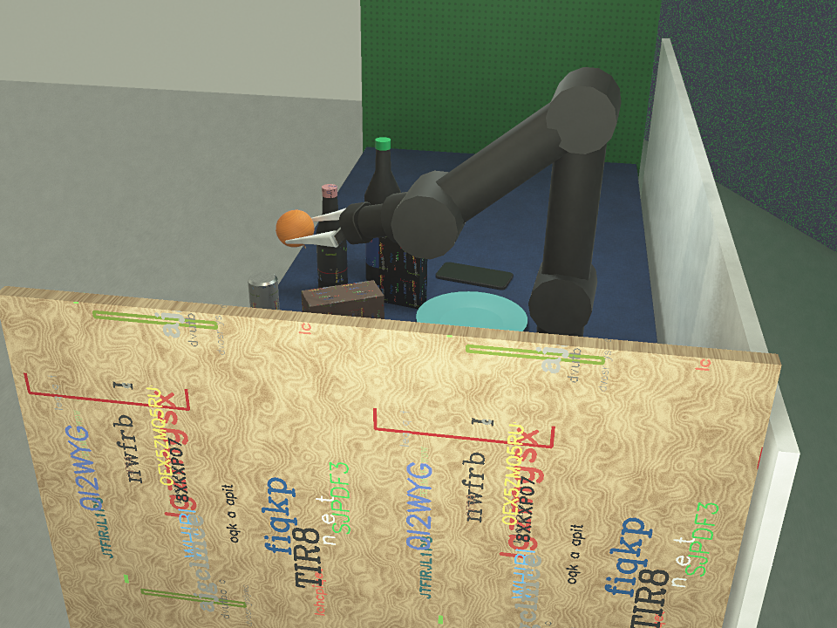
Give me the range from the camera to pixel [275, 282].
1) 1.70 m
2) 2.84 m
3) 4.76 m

1

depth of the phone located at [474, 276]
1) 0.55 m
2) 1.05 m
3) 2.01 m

3

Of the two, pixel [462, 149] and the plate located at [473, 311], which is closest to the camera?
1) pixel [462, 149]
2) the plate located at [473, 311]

2

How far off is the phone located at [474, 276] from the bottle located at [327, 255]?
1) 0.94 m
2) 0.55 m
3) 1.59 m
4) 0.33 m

4

